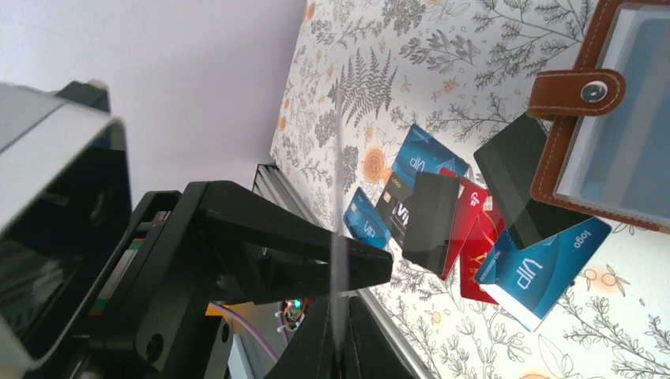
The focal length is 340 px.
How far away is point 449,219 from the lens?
0.950 ft

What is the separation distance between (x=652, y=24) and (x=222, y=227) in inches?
8.15

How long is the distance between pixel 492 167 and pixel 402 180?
102mm

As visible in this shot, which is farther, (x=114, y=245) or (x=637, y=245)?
(x=637, y=245)

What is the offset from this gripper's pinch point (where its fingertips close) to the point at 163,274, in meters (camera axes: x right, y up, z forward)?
(-0.057, 0.008, 0.012)

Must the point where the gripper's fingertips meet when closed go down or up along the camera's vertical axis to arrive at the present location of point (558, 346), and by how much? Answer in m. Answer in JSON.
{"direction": "down", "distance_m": 0.062}

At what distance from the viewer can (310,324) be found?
0.07 meters

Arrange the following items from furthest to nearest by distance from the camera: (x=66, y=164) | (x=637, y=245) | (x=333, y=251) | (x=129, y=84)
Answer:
(x=129, y=84), (x=637, y=245), (x=333, y=251), (x=66, y=164)

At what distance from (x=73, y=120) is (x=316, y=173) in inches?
17.62

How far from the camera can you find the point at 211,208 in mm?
130

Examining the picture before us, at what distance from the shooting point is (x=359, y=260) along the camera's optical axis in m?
0.14

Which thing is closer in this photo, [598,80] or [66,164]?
[66,164]

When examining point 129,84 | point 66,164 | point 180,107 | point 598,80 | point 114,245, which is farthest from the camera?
point 180,107

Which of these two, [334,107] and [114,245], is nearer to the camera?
[114,245]

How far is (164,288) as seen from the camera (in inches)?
4.23

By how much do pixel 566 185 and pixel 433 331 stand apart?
0.18 metres

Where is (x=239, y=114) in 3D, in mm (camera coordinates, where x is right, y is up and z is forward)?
(-195, 156, 681)

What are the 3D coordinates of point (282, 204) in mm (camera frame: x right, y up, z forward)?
(-99, -21, 623)

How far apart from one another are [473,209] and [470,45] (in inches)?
5.50

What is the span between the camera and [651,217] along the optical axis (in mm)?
158

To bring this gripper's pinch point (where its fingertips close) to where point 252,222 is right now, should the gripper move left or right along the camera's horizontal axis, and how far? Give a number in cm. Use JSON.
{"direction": "left", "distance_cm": 3.4}

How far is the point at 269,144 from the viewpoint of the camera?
0.74 metres

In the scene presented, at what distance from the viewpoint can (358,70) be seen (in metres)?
0.44

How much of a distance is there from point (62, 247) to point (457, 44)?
0.32 meters

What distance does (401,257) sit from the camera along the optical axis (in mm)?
339

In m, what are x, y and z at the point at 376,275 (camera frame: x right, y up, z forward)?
(0.017, -0.035, 0.141)

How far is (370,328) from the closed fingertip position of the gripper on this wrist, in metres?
0.03
